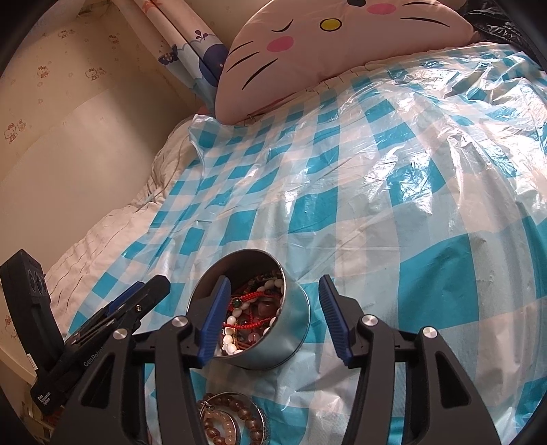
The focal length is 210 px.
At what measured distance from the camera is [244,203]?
320 mm

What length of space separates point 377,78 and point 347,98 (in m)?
0.125

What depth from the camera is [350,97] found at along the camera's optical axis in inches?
16.60

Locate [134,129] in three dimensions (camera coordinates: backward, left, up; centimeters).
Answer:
(-74.9, 66.3, 47.5)

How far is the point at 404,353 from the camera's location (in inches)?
2.41

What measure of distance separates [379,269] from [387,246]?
0.064 feet

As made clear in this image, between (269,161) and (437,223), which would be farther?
(269,161)

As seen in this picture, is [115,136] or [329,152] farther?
[115,136]

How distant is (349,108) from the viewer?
387 millimetres

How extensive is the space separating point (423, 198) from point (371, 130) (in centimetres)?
19.0

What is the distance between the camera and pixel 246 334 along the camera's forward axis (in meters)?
0.156

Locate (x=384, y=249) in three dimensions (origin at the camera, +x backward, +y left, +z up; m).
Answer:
(-0.147, -0.085, -0.016)

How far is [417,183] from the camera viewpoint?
15.4 cm

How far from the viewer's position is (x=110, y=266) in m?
0.348

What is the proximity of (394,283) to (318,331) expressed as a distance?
6.7 centimetres

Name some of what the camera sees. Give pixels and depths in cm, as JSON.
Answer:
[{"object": "beads", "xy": [253, 312], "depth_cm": 17.4}, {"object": "jewelry tin", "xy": [291, 346], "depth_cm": 14.1}]

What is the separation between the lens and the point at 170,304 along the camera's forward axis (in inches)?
10.61

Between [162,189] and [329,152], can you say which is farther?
[162,189]
